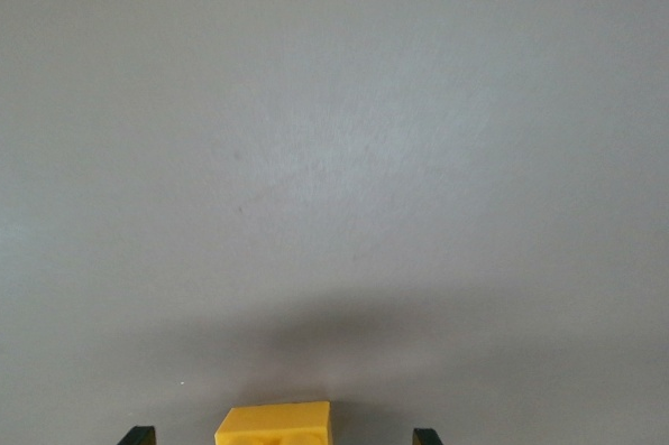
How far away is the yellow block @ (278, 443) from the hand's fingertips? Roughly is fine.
My estimate: 8 cm.
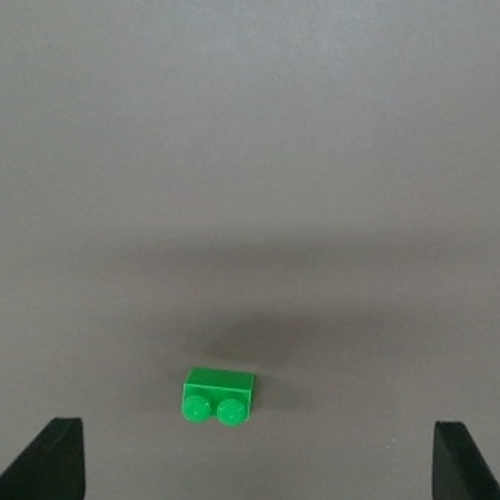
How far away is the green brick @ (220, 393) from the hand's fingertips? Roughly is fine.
My estimate: 40 cm.
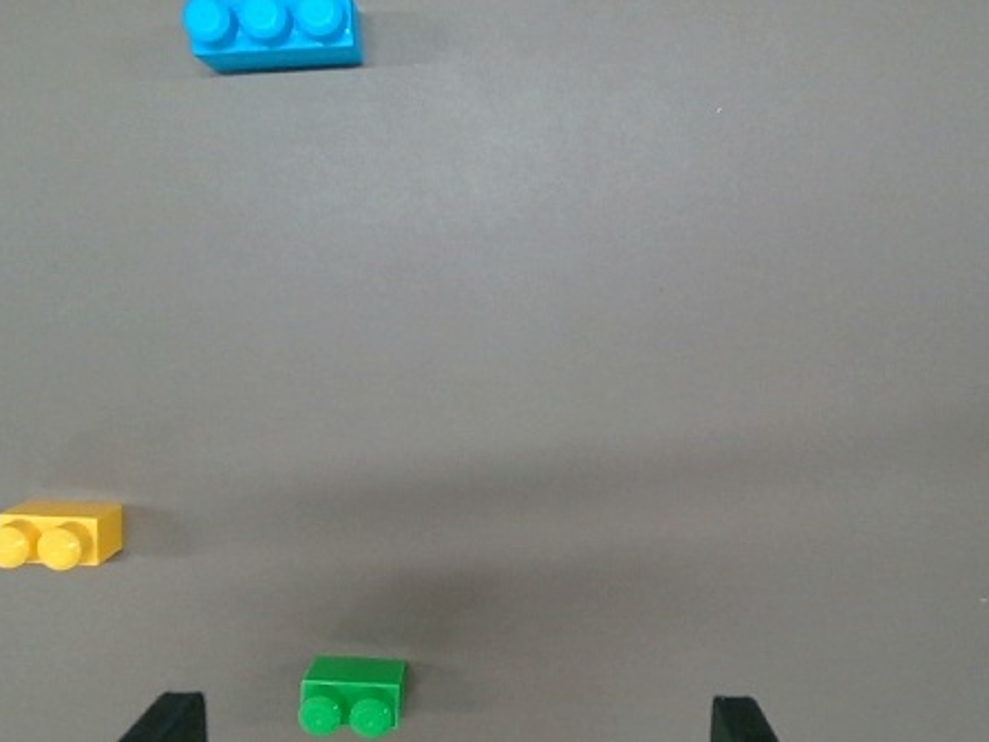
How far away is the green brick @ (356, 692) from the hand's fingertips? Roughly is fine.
My estimate: 41 cm.
